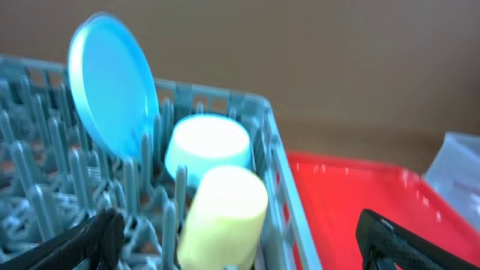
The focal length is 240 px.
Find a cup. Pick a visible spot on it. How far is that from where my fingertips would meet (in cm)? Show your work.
Where the fingertips would meet: pixel (237, 221), depth ≈ 9.5 cm
Cup: pixel (208, 145), depth ≈ 29.5 cm
Ahead = object depth - fingertip depth = 29.5 - 9.5 = 20.0 cm
Right of the fingertips ≈ -3.7 cm
Down from the fingertips ≈ -2.2 cm
Straight-line distance = √(ahead² + right² + down²) = √(20.0² + (-3.7)² + (-2.2)²) = 20.5 cm
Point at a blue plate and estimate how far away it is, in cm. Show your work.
Pixel: (112, 83)
Opposite edges: (88, 19), (138, 159)
Apparent size = √((138 - 88)² + (159 - 19)²) = 149 px
True size ≈ 17.4 cm
Depth = focal length × true size / apparent size = 240 × 17.4 / 149 = 28.0 cm
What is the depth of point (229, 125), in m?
0.333
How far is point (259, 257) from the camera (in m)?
0.257
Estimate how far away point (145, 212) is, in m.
0.288
